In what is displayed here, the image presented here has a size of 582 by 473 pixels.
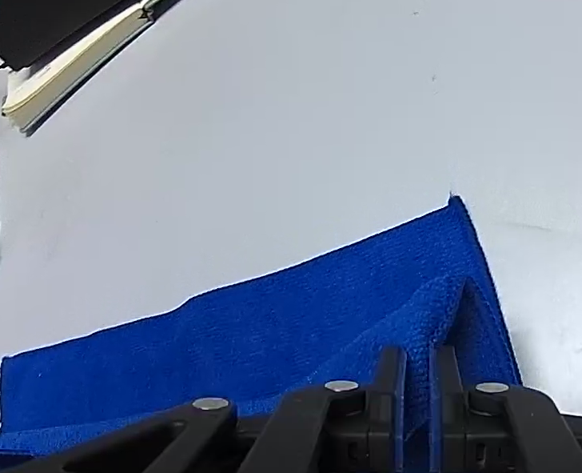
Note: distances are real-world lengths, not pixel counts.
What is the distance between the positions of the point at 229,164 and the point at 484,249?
0.495ft

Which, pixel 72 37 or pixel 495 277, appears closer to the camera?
pixel 495 277

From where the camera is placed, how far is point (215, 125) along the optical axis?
1.119 ft

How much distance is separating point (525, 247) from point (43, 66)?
15.51 inches

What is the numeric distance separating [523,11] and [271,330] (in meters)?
0.20

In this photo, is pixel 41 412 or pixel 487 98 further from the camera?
pixel 41 412

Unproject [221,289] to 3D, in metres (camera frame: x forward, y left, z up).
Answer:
(0.287, 0.034, -0.025)

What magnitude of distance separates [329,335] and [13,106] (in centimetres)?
33.3

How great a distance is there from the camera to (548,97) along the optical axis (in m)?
0.24

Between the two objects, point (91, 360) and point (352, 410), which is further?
point (91, 360)

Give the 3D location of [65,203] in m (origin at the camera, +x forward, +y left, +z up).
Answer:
(0.394, 0.157, 0.021)

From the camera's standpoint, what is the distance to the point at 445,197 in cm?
25.0

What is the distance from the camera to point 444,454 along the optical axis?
0.09 m

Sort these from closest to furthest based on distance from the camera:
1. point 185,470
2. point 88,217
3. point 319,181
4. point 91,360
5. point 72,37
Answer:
point 185,470
point 319,181
point 91,360
point 88,217
point 72,37

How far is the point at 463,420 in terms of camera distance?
9.4 centimetres

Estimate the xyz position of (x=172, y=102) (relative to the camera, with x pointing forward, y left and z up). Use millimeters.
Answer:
(371, 78, 84)

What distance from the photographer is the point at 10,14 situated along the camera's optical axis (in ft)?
1.29

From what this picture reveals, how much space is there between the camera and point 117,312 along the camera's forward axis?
0.33 metres

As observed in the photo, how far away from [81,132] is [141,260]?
139 mm

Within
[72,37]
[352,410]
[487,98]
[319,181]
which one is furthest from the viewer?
[72,37]

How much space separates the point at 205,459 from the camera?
3.21 inches

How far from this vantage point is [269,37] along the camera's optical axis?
0.35 m

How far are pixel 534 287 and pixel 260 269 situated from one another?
0.13 metres
